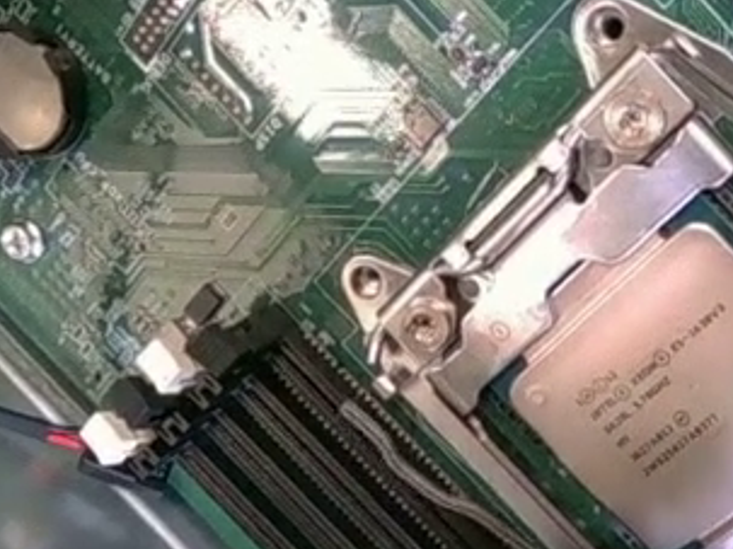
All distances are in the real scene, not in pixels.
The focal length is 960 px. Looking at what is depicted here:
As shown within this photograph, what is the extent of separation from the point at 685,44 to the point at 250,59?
71mm

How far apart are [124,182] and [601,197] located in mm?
88

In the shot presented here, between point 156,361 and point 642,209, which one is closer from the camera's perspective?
point 642,209

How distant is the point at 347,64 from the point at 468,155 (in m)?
0.025

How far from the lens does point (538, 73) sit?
0.482ft

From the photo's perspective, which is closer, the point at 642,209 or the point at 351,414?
the point at 642,209

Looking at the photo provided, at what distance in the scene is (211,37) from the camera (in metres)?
0.168

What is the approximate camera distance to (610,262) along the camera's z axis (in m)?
0.140

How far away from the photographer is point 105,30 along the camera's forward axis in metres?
0.176

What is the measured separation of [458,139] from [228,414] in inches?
2.59

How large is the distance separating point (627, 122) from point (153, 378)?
8.7 centimetres

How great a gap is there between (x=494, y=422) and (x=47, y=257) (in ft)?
0.305

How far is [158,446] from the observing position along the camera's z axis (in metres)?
0.176

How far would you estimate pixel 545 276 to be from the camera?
0.477 feet

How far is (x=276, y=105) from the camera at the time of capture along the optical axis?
0.166 metres

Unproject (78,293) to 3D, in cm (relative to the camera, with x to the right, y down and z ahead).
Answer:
(-5.4, 0.4, 19.2)

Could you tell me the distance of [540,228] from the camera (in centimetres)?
14.5

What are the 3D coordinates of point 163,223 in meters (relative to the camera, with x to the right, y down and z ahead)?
(-0.036, -0.009, 0.180)

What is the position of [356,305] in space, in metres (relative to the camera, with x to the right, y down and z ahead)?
(-0.001, 0.006, 0.167)

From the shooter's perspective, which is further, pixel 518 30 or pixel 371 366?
pixel 371 366

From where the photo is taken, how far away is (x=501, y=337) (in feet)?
0.493
